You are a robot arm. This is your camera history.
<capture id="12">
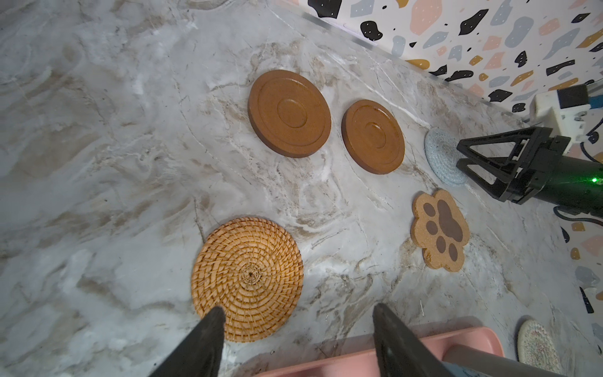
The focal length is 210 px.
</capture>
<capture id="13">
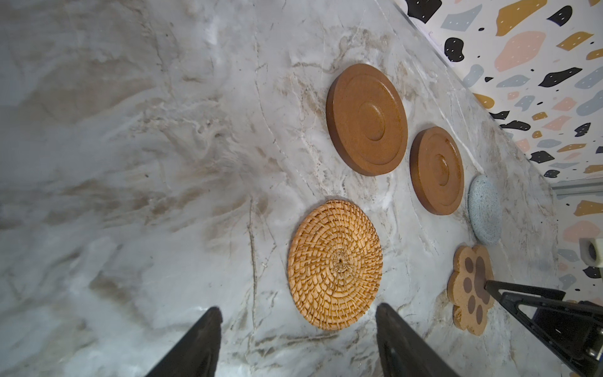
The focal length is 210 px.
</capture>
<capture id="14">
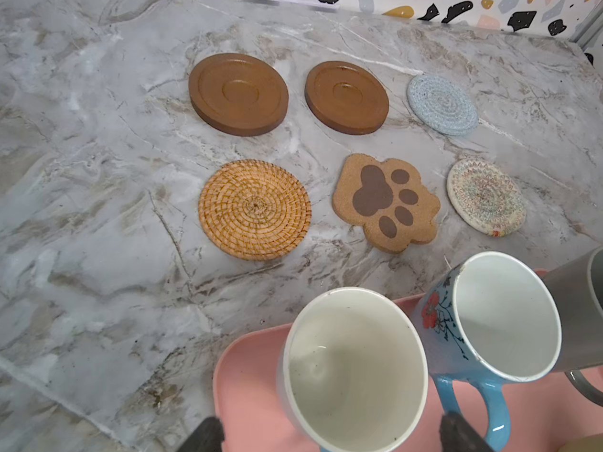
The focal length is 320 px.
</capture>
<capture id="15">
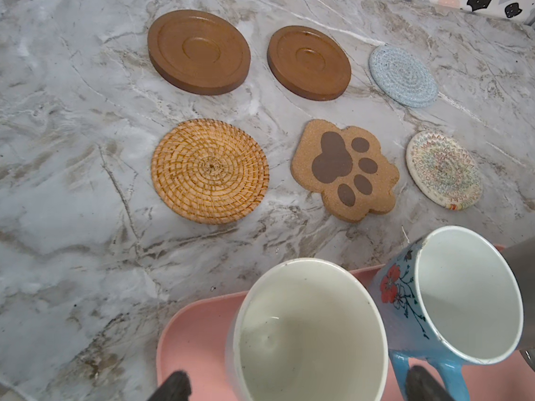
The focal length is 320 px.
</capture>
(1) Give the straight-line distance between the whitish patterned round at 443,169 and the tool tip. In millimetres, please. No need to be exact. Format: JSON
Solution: {"value_mm": 357}
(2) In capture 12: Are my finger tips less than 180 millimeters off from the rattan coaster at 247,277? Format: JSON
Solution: {"value": true}
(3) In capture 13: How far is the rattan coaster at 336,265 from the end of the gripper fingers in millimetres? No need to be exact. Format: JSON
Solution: {"value_mm": 100}
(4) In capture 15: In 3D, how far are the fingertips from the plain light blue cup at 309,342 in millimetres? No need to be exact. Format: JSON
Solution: {"value_mm": 148}
